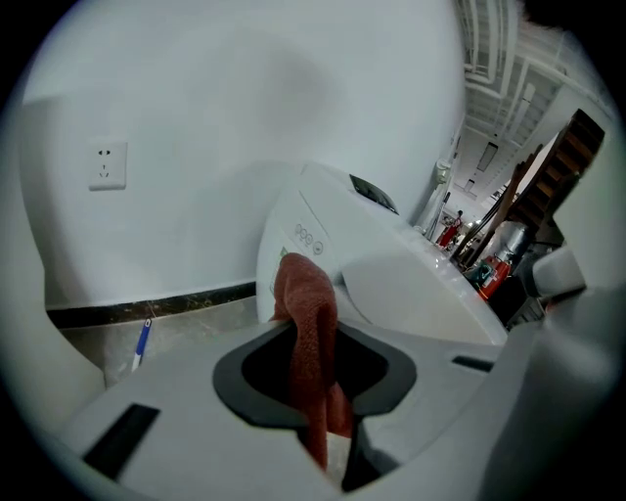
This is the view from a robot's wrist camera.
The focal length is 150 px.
whats closer to the camera the point at x=335, y=332 or the point at x=400, y=246
=> The point at x=335, y=332
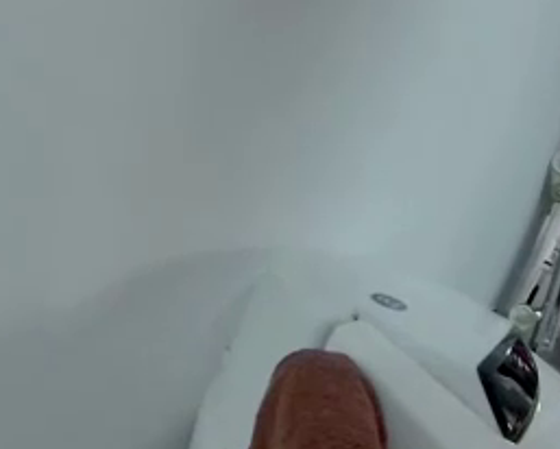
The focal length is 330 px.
whats closer to the camera the point at x=513, y=402 or the point at x=471, y=55
=> The point at x=513, y=402
